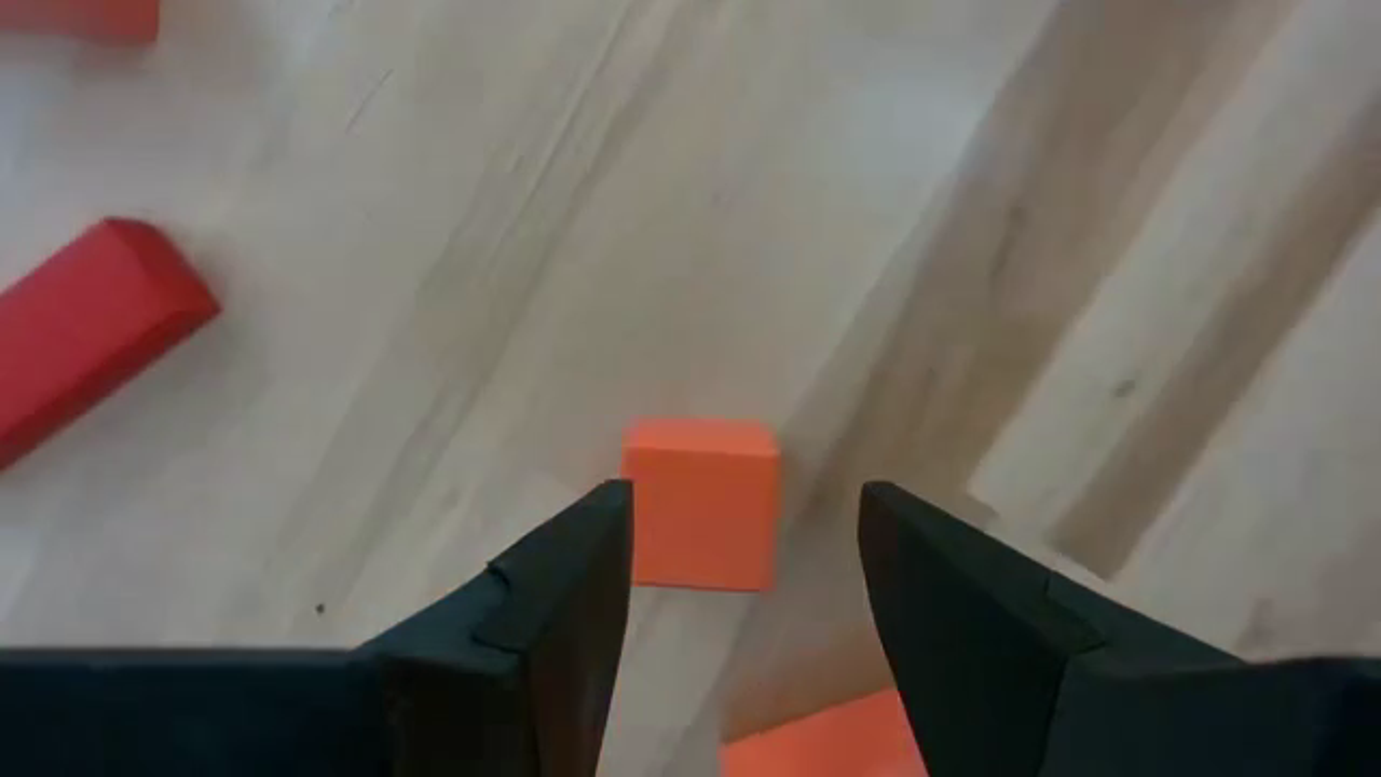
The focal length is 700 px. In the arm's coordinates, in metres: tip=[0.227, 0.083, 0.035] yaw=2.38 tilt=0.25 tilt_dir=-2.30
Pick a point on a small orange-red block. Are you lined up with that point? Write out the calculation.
Small orange-red block: at (702, 503)
Spot straight below the gripper: (751, 486)
Error right in the picture: about -0.009 m
Error up in the picture: about -0.003 m
Picture right, in the arm's axes = (cos(yaw), sin(yaw)) = (cos(2.38), sin(2.38)) = (-0.724, 0.690)
Picture up, in the arm's axes = (-sin(yaw), cos(yaw)) = (-0.690, -0.724)
Move = error right * picture right + error up * picture up = -0.009 * (-0.724, 0.690) + (-0.003) * (-0.690, -0.724) = (0.009, -0.004) m
Goal = tip + move = (0.227, 0.083) + (0.009, -0.004) = (0.236, 0.079) m
Length of the move = sqrt(0.009^2 + (-0.004)^2) = 0.010 m
Lined up (within 0.02 m)? 0.010 < 0.02, so yes
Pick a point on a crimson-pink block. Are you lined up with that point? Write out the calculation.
Crimson-pink block: at (87, 324)
Spot straight below the gripper: (751, 486)
Error right in the picture: about -0.137 m
Error up in the picture: about 0.031 m
Picture right, in the arm's axes = (cos(yaw), sin(yaw)) = (cos(2.38), sin(2.38)) = (-0.724, 0.690)
Picture up, in the arm's axes = (-sin(yaw), cos(yaw)) = (-0.690, -0.724)
Move = error right * picture right + error up * picture up = -0.137 * (-0.724, 0.690) + 0.031 * (-0.690, -0.724) = (0.078, -0.117) m
Goal = tip + move = (0.227, 0.083) + (0.078, -0.117) = (0.305, -0.034) m
Length of the move = sqrt(0.078^2 + (-0.117)^2) = 0.141 m
Lined up (within 0.02 m)? 0.141 >= 0.02, so no
